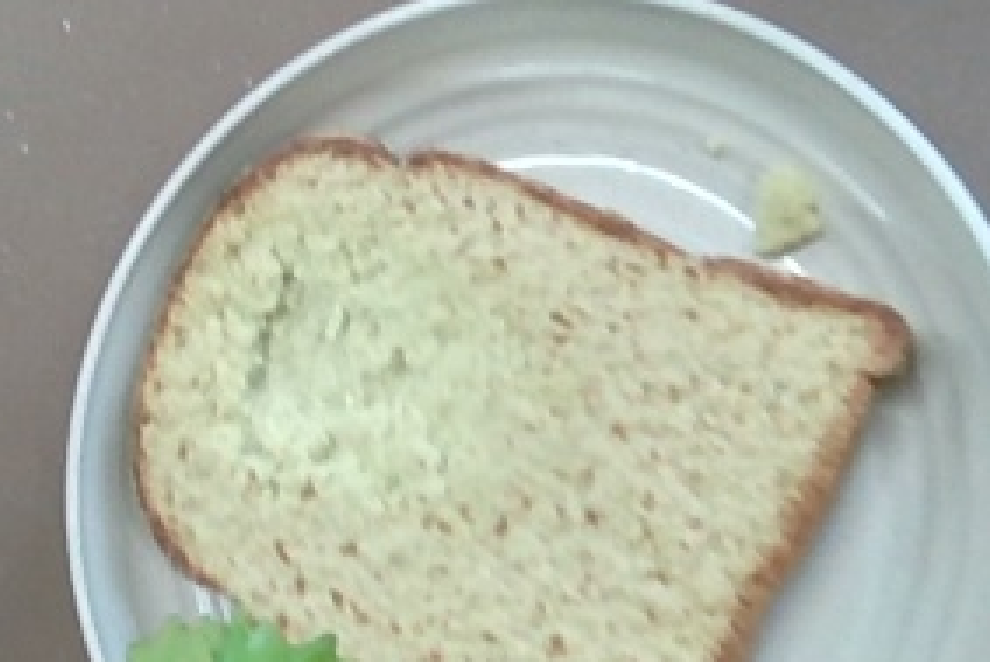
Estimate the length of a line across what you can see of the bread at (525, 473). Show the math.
Real size ~ 13.9 cm
Edge pixels: (171, 291), (772, 600)
Size in the image = sqrt((772 - 171)**2 + (600 - 291)**2) = 676 px
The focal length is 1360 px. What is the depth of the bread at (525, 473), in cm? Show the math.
Distance from the camera = focal length * real size / size in the image = 1360 * 13.9 / 676 = 28.0 cm
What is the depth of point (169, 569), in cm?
29.2
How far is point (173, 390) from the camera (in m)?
0.292
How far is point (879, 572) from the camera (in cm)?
24.9
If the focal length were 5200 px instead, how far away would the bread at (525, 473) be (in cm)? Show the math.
Distance from the camera = focal length * real size / size in the image = 5200 * 13.9 / 676 = 106.9 cm
